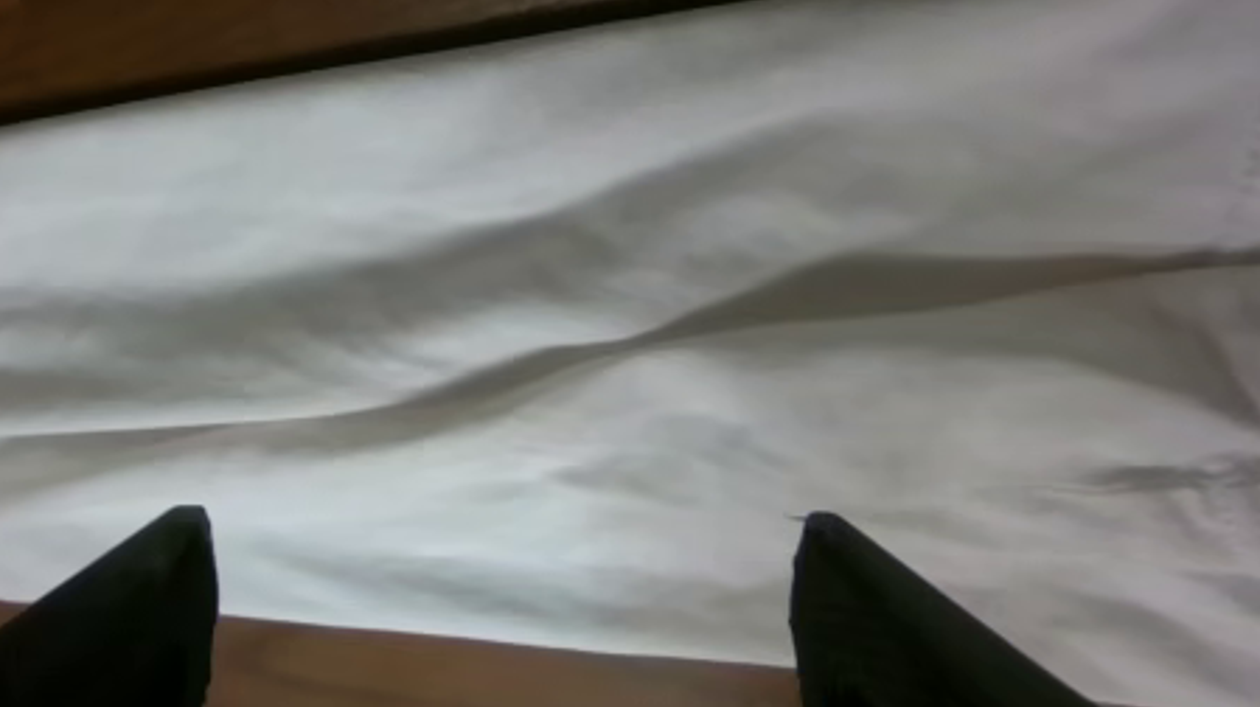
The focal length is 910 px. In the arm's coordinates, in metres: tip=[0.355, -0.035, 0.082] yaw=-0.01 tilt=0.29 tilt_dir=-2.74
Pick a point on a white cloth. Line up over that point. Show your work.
White cloth: at (523, 310)
Going straight down, the gripper lands at: (640, 186)
Offset right in the picture: about -0.023 m
Offset up in the picture: about -0.031 m
Picture right, in the arm's axes = (cos(yaw), sin(yaw)) = (cos(-0.01), sin(-0.01)) = (1.000, -0.010)
Picture up, in the arm's axes = (-sin(yaw), cos(yaw)) = (0.010, 1.000)
Move = offset right * picture right + offset up * picture up = -0.023 * (1.000, -0.010) + (-0.031) * (0.010, 1.000) = (-0.023, -0.031) m
New position = tip + move = (0.355, -0.035) + (-0.023, -0.031) = (0.332, -0.066) m
Distance to move = sqrt((-0.023)^2 + (-0.031)^2) = 0.039 m
Lined up before the move (within 0.02 m)? 0.039 >= 0.02, so no
